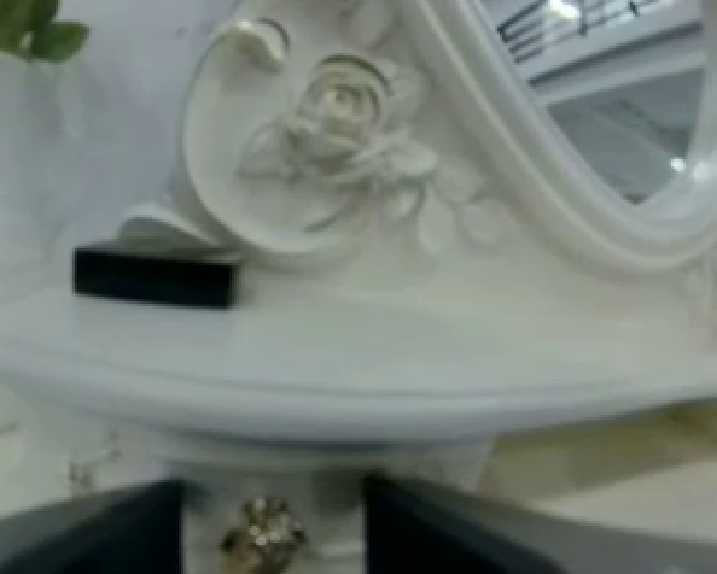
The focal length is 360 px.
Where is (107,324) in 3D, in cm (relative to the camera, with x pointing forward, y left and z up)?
(9.3, 7.5, -1.1)

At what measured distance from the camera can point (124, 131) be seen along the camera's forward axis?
0.638 ft

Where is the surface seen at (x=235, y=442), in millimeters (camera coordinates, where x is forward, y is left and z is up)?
(86, 31, -41)

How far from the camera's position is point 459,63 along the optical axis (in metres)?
0.197

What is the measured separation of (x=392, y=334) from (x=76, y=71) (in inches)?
10.03

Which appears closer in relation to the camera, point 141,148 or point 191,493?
point 191,493

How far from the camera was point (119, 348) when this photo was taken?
8.2cm

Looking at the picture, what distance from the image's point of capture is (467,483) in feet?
0.453

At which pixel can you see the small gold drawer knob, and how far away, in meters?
[266,536], 0.089 meters

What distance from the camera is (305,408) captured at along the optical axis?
0.261 feet

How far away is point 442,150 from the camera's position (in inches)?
8.62

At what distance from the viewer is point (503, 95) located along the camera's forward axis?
0.207 meters

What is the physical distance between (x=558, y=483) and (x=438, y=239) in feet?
0.555

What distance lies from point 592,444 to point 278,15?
1.187 feet

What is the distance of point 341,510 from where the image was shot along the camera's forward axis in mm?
102

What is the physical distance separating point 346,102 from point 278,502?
0.176m

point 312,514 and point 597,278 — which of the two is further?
point 597,278

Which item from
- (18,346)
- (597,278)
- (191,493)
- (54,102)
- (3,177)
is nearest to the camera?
(18,346)

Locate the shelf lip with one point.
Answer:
(344,384)
